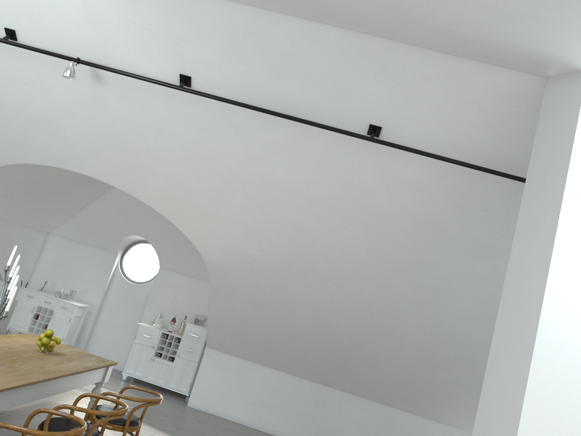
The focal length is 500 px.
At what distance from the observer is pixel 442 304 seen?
591cm

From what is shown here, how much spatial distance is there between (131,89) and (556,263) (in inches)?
163

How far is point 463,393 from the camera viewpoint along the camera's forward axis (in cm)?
690

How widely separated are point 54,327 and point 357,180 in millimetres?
5851

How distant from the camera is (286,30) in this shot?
4319 millimetres

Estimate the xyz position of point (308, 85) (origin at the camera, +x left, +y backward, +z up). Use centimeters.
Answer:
(-17, -459, 107)

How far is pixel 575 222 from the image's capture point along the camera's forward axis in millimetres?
3033

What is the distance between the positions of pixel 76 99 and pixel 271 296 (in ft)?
11.0

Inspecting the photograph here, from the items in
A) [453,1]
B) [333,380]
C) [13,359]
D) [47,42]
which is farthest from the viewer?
[333,380]

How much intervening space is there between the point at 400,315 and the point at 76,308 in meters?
5.25

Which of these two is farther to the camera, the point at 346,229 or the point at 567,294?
the point at 346,229

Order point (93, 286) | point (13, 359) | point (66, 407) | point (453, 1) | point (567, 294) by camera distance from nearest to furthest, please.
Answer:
point (453, 1) < point (567, 294) < point (66, 407) < point (13, 359) < point (93, 286)

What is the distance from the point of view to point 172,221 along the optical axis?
6.26 m

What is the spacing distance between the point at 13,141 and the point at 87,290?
3.66 meters

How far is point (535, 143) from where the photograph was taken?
12.6 feet

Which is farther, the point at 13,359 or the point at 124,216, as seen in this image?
the point at 124,216

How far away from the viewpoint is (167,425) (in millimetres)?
6420

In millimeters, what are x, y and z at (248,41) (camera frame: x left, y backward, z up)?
(371, -4476, 1434)

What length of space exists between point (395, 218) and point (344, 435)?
4.02 meters

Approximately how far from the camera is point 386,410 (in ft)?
24.9

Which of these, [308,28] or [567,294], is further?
[308,28]

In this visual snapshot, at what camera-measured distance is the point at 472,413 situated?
714 centimetres

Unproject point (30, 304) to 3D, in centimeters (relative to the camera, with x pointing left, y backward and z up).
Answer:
(425, -824, -166)
